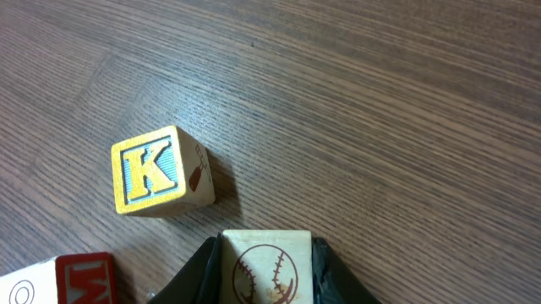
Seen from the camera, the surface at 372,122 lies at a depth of 12 cm.
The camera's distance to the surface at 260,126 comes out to 13 cm.
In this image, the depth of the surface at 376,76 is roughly 13 cm.
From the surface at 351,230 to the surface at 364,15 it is 11 cm.
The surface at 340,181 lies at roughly 12 cm from the camera.
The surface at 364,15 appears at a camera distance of 14 cm.
